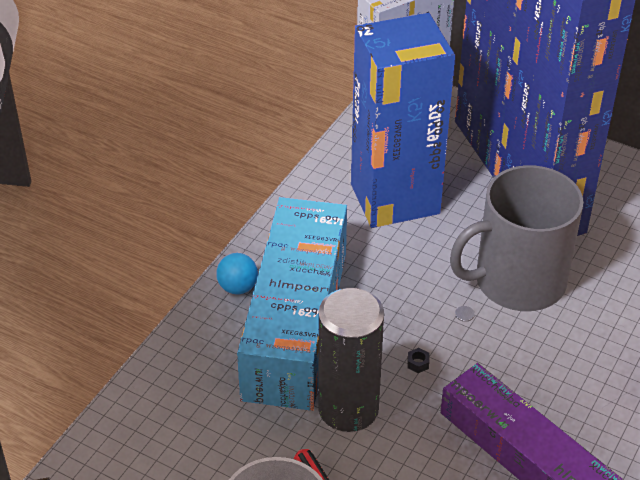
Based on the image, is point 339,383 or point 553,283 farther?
point 553,283

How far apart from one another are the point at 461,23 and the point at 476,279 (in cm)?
50.9

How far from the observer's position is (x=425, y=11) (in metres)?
1.327

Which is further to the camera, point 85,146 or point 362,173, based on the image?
point 85,146

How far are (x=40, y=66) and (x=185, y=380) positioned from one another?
1.679 metres

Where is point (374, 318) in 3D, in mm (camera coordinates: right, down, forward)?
(44, 63, 1057)

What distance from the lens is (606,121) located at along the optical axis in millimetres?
1211

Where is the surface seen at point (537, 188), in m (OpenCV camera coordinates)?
(0.205, -0.049, 1.244)

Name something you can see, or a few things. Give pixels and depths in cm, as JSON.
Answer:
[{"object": "ball", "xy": [237, 273], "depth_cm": 122.9}, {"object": "box", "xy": [291, 304], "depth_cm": 115.7}]

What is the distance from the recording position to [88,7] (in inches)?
113.07

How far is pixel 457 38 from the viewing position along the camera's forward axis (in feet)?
5.455

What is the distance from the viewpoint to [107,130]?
8.465 feet

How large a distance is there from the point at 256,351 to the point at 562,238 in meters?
0.295

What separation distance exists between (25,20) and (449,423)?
195.1cm

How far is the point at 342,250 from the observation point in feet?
4.114

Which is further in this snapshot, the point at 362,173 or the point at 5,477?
the point at 362,173

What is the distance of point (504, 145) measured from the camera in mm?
1325

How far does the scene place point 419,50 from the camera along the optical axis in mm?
1196
